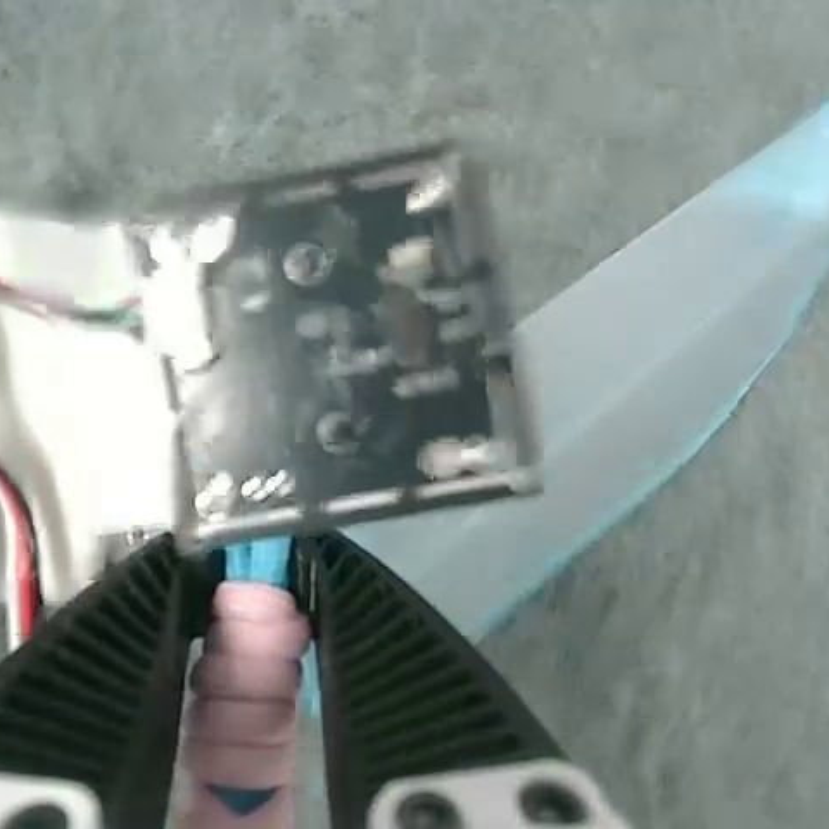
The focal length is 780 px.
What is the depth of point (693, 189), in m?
0.319
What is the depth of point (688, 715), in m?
0.302
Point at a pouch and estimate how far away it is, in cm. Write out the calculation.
Location: (641, 365)
Opposite edges: (570, 286), (710, 436)
Span in the image = sqrt((710 - 570)^2 + (436 - 286)^2) = 205 px
Physical span ≈ 8.3 cm
Distance = focal length * physical span / span in the image = 780 * 8.3 / 205 = 31.6 cm
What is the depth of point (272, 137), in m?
0.279
